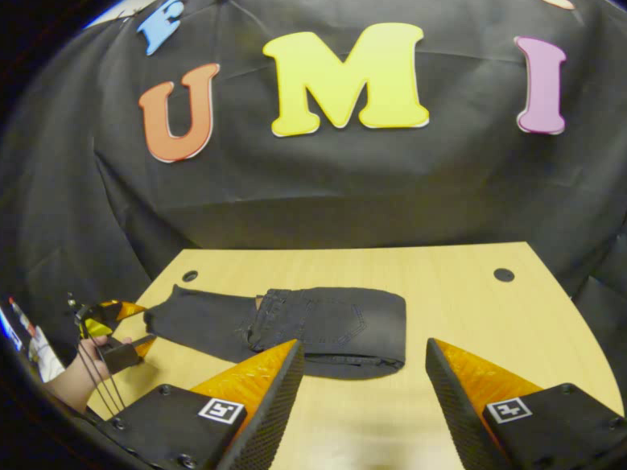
Q: Please estimate how far the point at (250,260) lies from the point at (389,138). Report lengths in cm. Answer in JSON.
A: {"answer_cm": 52.7}
Q: What distance is the point at (350,142) from the camera at? Report lengths in cm. Answer in JSON.
A: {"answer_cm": 51.9}
Q: How far into the scene is the point at (250,260), counting from the camera? Report lengths in cm. Answer in JSON.
A: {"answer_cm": 74.1}
Q: Which one's nearer, the point at (411,308) or the point at (381,186)? Answer in JSON.
A: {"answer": "point at (411,308)"}
Q: I want to know how far the point at (307,291) is from the camera. Report lengths in cm. Answer in JSON.
A: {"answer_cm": 52.1}
